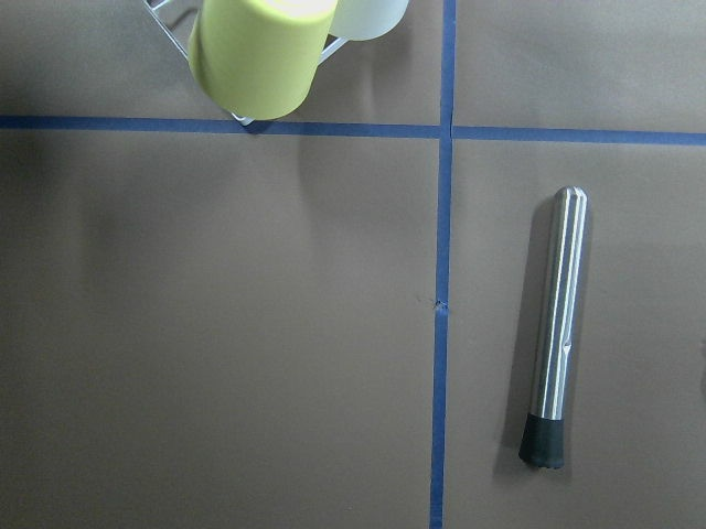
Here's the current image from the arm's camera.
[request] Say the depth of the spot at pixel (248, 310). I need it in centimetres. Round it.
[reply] 39 centimetres or so.
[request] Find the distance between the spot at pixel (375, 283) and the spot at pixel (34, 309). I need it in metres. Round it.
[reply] 0.26 metres or so.
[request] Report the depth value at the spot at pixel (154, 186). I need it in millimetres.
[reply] It's roughly 387 millimetres from the lens.
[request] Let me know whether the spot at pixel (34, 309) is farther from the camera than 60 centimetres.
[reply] No
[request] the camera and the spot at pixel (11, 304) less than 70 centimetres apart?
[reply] Yes
